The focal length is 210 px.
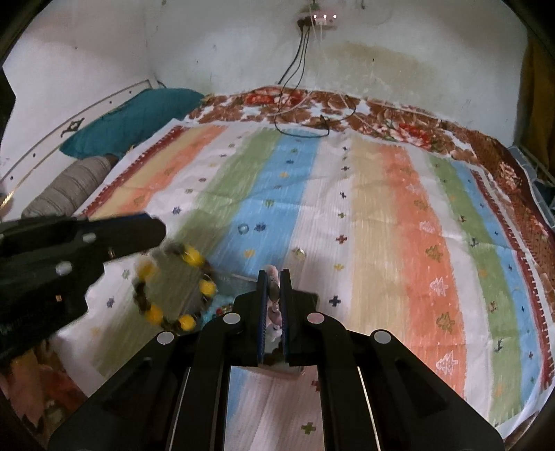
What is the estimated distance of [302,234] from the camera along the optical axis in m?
0.361

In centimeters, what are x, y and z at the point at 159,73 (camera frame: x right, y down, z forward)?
(-71.2, -92.9, 89.7)

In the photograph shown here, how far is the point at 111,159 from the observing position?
1.796ft

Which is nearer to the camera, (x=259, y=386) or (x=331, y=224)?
(x=259, y=386)

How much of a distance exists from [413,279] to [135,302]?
44.4cm

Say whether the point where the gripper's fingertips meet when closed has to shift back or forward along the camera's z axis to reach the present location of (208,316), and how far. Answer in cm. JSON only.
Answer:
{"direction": "forward", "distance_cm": 12.2}

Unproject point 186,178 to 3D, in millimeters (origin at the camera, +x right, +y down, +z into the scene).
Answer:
(-230, -124, 499)

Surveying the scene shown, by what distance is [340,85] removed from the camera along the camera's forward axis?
0.783 m

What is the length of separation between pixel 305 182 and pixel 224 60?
0.883 metres

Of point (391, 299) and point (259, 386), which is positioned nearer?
point (259, 386)

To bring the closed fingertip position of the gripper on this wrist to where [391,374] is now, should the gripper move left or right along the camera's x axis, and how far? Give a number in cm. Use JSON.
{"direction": "right", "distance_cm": 3.5}

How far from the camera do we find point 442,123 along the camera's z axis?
2.240 feet

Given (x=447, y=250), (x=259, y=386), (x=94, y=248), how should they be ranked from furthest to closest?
(x=447, y=250) > (x=259, y=386) > (x=94, y=248)

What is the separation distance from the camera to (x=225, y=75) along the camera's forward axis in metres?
0.869

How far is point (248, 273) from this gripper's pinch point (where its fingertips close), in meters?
0.193

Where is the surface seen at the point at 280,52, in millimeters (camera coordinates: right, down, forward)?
(15, -799, 735)

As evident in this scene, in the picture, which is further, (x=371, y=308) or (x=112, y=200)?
(x=112, y=200)

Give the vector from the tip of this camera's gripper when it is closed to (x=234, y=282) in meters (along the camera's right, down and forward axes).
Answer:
(-0.053, 0.032, 0.123)

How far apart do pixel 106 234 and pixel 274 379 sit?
0.746 feet

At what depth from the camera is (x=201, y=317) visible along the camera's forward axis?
0.250 meters

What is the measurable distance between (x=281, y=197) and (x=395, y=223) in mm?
234

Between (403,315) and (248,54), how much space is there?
44.65 inches

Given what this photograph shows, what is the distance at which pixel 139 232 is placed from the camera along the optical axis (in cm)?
9.5

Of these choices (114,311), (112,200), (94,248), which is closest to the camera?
(94,248)

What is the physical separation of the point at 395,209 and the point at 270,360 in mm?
368

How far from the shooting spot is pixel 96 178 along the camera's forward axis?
496mm

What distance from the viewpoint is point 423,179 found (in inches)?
19.06
